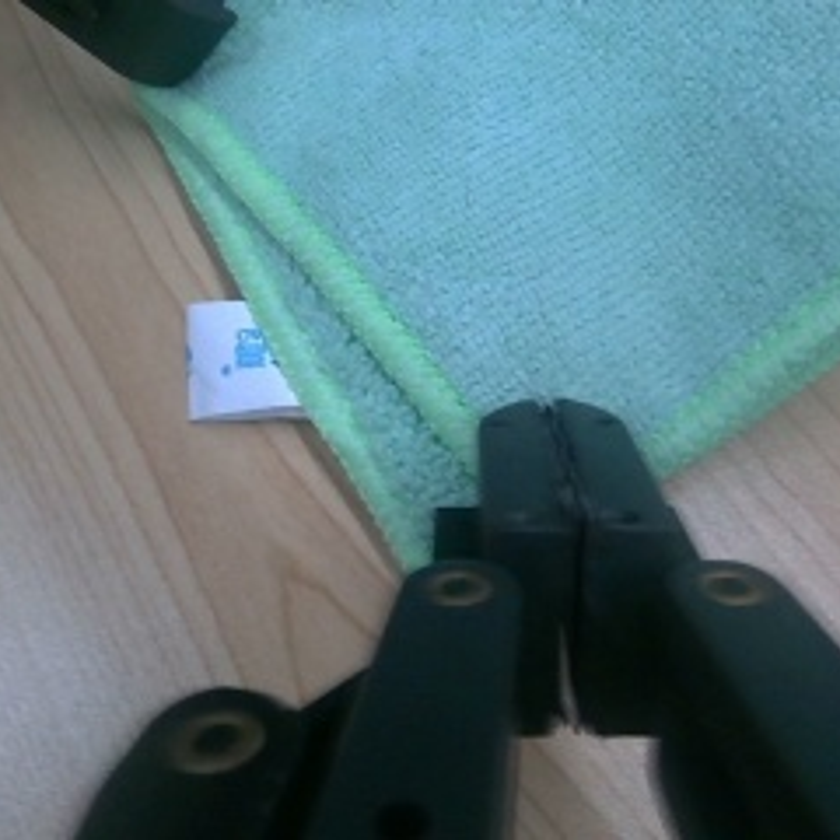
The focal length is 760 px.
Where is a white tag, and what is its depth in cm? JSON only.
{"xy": [236, 376], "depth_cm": 12.5}
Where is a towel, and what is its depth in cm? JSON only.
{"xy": [607, 201], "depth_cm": 11.0}
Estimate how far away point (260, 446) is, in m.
0.13
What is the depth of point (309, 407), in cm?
11.4
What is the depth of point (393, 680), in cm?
5.8
